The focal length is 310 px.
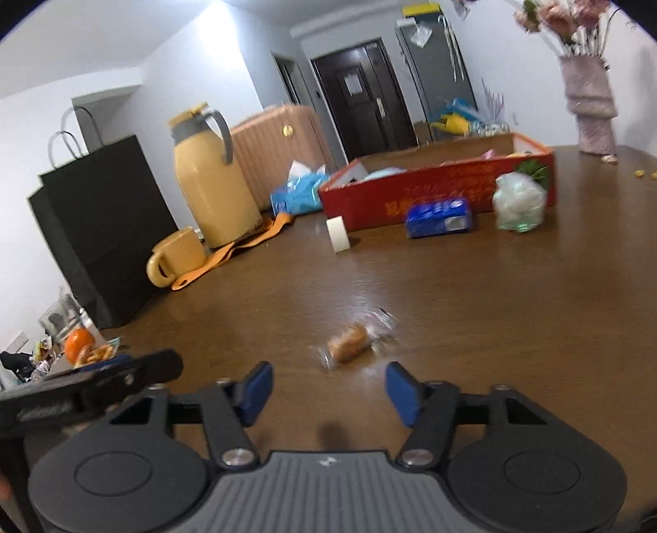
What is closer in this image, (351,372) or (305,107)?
(351,372)

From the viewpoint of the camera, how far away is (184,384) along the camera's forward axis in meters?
0.259

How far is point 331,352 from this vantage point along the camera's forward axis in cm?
21.7

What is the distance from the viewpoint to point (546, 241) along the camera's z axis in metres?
0.252

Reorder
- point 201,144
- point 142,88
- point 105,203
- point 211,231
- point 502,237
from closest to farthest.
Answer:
point 502,237, point 105,203, point 201,144, point 211,231, point 142,88

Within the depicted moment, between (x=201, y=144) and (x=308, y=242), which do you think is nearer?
(x=308, y=242)

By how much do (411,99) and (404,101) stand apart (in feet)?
0.394

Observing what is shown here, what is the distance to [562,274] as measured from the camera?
0.673 ft

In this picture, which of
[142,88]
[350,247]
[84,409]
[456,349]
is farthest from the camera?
[142,88]

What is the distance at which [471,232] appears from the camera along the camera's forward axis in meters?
0.317

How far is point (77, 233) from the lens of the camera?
0.388 metres

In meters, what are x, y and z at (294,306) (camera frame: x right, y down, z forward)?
(-0.037, 0.010, 0.315)

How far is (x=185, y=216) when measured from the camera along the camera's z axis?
3382mm

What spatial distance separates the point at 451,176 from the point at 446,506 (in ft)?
1.217

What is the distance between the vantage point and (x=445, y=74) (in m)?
2.252

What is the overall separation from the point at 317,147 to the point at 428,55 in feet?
8.867

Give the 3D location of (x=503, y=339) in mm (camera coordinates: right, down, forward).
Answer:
(117, 29, 181)

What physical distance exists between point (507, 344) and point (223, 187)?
1.910 ft

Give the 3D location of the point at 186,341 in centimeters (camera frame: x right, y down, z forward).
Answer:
(-16.9, 5.4, 33.0)

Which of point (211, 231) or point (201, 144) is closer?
point (201, 144)

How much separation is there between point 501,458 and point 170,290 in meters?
0.581

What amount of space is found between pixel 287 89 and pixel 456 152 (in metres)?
3.567

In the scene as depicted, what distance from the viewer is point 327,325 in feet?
0.875
